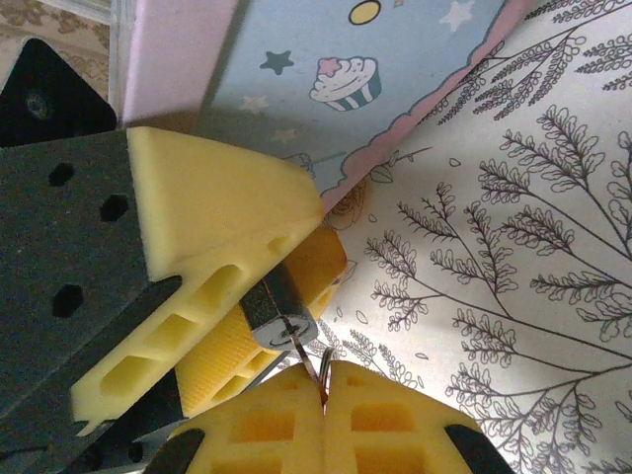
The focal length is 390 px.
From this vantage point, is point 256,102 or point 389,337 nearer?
point 256,102

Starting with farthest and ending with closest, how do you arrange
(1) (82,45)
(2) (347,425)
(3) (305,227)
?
1. (1) (82,45)
2. (3) (305,227)
3. (2) (347,425)

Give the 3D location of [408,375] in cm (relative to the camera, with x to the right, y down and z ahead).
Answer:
(2.9, 4.5, 12.5)

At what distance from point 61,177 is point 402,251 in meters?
0.098

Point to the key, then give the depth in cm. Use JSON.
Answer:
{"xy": [308, 361], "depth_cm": 8.9}

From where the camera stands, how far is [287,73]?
8.7 cm

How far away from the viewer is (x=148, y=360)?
7.6cm

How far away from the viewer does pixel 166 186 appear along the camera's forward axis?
0.236 ft

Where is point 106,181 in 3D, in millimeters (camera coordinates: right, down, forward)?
(-41, -11, 74)

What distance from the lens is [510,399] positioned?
0.321ft

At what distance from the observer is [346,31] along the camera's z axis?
0.083 metres

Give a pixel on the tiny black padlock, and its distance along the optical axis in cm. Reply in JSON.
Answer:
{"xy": [281, 309], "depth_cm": 8.7}

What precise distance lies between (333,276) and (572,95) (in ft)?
0.244

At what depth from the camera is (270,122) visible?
99mm

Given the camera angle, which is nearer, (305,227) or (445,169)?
(305,227)

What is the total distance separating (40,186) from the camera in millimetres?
76

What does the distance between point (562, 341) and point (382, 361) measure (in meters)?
0.060

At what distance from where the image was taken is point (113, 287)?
0.064 metres

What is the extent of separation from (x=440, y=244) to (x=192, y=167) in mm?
76
